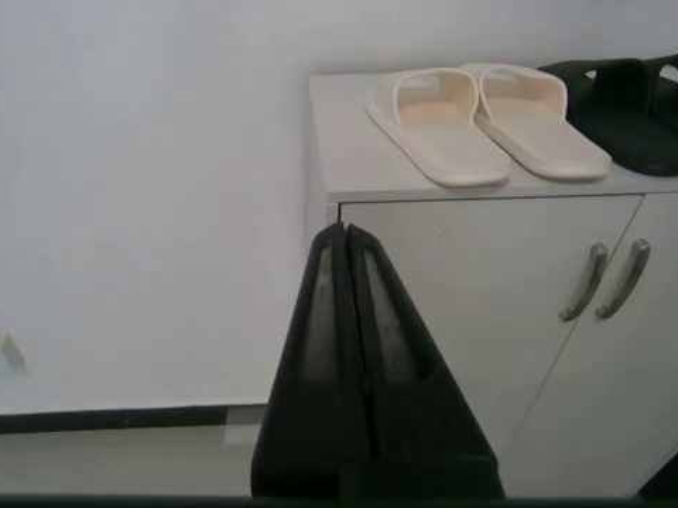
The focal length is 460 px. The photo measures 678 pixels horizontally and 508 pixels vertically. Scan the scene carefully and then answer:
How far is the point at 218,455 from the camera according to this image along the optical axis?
2.697 feet

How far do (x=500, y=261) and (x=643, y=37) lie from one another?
0.38m

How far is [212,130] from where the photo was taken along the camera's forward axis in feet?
1.73

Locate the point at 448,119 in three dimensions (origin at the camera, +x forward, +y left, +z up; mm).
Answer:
(372, -85, 107)

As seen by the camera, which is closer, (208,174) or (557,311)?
(557,311)

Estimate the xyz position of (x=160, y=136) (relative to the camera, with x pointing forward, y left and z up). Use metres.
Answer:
(0.523, 0.207, 0.137)

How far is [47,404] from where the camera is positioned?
771mm

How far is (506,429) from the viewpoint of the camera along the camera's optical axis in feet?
1.78

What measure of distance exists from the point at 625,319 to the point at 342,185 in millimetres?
305

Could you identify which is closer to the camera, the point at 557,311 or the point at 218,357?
the point at 557,311

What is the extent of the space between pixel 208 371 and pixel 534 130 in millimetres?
629

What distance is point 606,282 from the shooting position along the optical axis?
1.306 ft

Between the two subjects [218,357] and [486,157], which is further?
[218,357]

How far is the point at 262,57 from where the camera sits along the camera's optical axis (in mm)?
493

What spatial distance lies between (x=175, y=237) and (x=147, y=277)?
8.3 cm

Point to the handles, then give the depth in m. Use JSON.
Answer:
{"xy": [589, 282], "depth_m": 0.384}

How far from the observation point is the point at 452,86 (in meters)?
0.39

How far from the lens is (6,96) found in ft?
1.55
